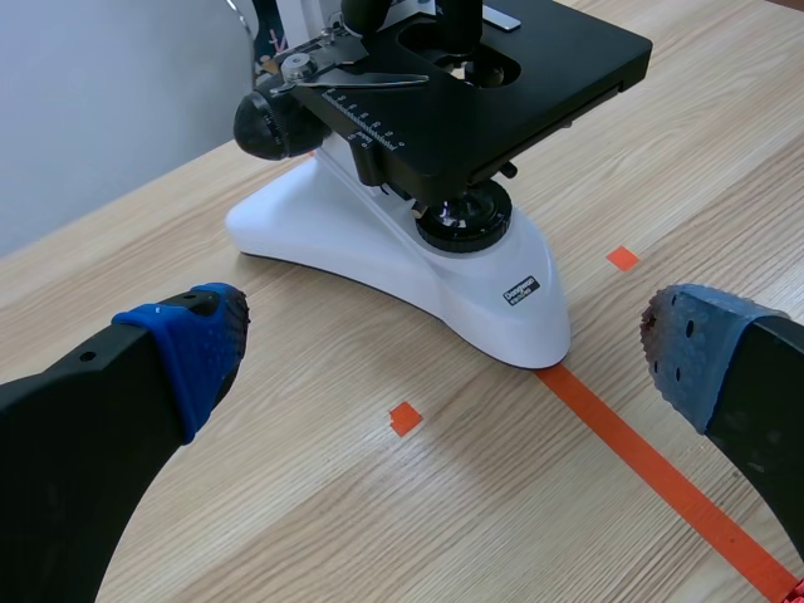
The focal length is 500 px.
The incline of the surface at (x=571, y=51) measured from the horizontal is 2 deg.
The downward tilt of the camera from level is 54 deg.
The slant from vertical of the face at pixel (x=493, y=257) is 54 deg.
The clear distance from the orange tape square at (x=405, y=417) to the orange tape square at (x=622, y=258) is 19.4 cm.
